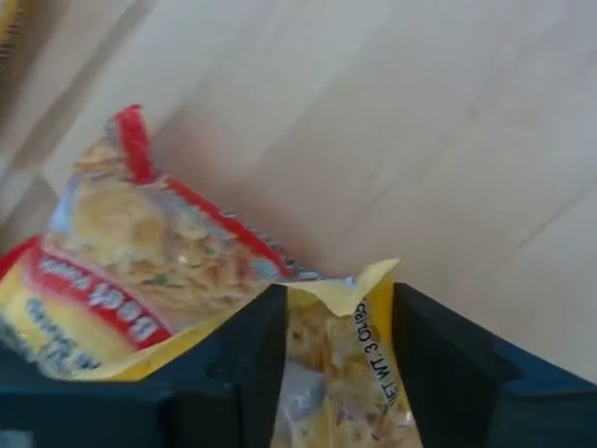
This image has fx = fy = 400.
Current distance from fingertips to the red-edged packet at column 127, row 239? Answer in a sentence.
The red-edged packet at column 127, row 239 sits 7.4 cm from the gripper's fingertips.

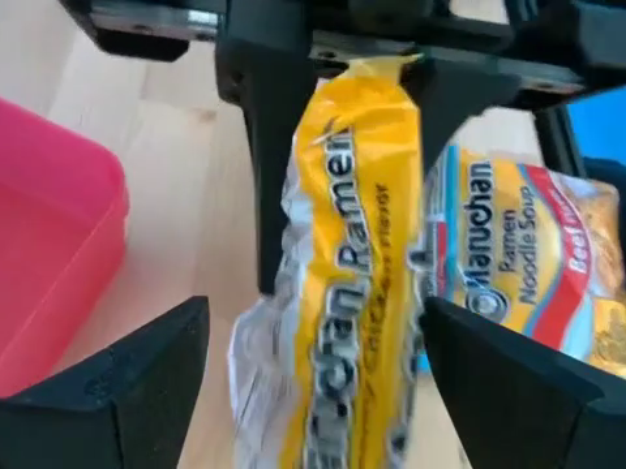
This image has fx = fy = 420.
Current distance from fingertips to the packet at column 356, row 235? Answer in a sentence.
The packet at column 356, row 235 sits 2.6 cm from the gripper's fingertips.

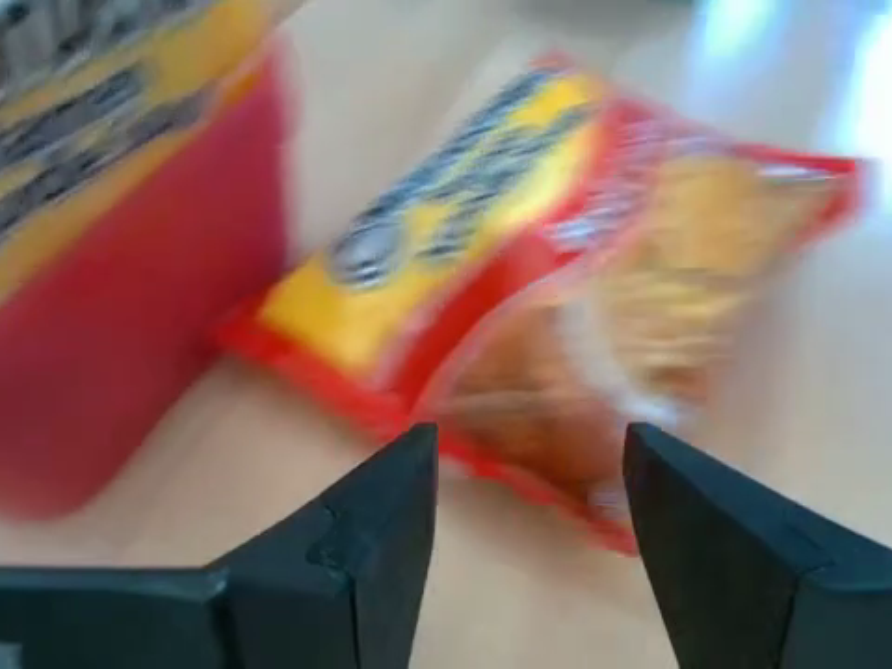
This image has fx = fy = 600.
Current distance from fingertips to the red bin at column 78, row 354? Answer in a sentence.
The red bin at column 78, row 354 sits 8.9 cm from the gripper's fingertips.

